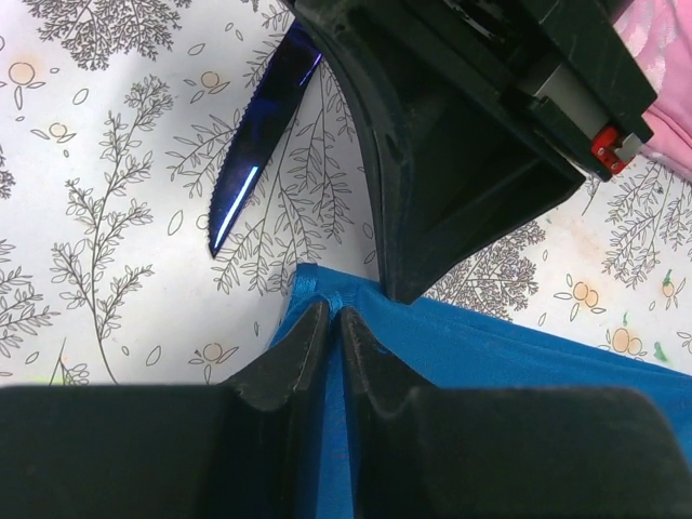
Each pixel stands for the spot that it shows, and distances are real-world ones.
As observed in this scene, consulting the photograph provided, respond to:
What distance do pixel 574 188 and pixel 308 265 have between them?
0.107 meters

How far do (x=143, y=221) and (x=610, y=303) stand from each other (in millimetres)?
236

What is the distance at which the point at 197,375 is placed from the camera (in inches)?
6.98

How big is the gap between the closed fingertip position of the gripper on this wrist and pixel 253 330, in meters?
0.050

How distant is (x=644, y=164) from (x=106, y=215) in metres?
0.276

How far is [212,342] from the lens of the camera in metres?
0.179

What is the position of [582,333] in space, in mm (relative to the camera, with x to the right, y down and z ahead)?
(128, 37, 221)

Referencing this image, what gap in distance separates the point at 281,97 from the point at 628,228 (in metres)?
0.197

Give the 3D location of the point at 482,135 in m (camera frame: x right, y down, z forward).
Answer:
(0.042, -0.037, 0.122)

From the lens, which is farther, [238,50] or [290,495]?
[238,50]

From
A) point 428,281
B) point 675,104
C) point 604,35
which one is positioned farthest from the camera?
point 675,104

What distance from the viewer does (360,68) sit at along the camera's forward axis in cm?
9.2

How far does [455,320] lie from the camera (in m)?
0.202

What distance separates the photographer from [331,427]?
0.587 feet

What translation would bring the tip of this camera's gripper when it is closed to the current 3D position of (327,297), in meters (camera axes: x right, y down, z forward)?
(-0.003, -0.003, 0.033)

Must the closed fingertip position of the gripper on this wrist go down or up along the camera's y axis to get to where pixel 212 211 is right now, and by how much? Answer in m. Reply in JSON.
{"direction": "up", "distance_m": 0.040}

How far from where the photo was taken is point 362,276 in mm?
195

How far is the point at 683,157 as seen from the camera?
0.757 feet

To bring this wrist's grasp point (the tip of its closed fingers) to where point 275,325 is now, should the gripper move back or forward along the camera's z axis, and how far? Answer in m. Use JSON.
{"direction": "forward", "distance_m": 0.036}

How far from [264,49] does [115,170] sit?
8.4cm

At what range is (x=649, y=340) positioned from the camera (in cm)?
23.0

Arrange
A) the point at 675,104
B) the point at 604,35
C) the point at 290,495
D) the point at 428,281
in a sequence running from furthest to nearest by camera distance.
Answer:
the point at 675,104
the point at 428,281
the point at 604,35
the point at 290,495

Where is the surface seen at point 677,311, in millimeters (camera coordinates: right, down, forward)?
(191, 27, 235)

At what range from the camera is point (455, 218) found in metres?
0.142

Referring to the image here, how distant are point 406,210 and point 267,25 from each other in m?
0.120

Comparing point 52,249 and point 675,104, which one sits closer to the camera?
point 52,249

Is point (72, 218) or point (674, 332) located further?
point (674, 332)
